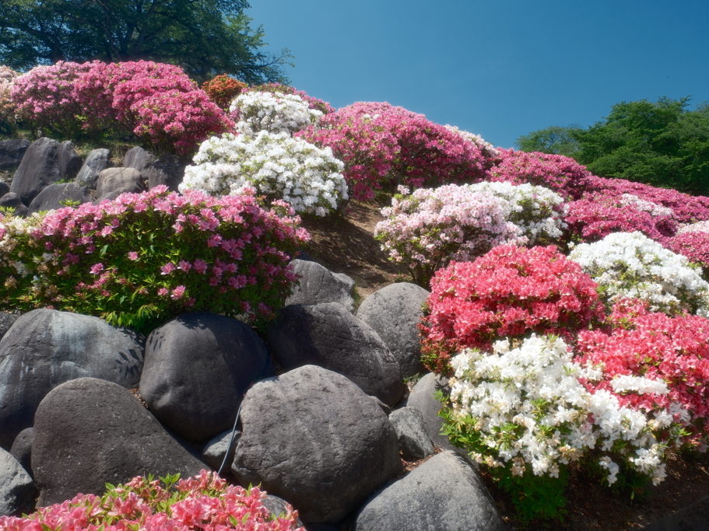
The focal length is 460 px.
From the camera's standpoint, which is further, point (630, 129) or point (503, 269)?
point (630, 129)

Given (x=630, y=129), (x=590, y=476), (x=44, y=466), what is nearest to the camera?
(x=44, y=466)

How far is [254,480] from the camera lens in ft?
11.1

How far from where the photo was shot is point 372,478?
3.52 m

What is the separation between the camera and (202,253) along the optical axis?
439 cm

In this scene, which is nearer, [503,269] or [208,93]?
[503,269]

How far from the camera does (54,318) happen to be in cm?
391

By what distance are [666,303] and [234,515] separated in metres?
5.30

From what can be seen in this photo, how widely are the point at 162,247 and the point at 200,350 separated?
1.10m

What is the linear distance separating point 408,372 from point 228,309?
2.12 meters

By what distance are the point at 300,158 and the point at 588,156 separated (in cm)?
2034

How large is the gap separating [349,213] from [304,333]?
6.50 meters

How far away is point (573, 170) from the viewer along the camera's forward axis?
1246 centimetres

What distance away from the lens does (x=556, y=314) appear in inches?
158

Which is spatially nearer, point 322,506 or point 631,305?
point 322,506

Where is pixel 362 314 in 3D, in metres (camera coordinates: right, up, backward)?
(0.09, -0.59, -5.57)

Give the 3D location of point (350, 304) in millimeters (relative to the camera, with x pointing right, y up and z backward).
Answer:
(-50, -516, -6157)

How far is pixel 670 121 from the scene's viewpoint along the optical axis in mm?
24336

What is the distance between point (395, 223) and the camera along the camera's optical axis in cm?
717

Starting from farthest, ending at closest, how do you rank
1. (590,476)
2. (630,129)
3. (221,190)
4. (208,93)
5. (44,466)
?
1. (630,129)
2. (208,93)
3. (221,190)
4. (590,476)
5. (44,466)

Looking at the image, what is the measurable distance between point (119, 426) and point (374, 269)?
5654mm

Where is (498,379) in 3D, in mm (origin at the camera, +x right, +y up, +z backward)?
(1056, -833, -3393)

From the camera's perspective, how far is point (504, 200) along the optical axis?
25.6 ft
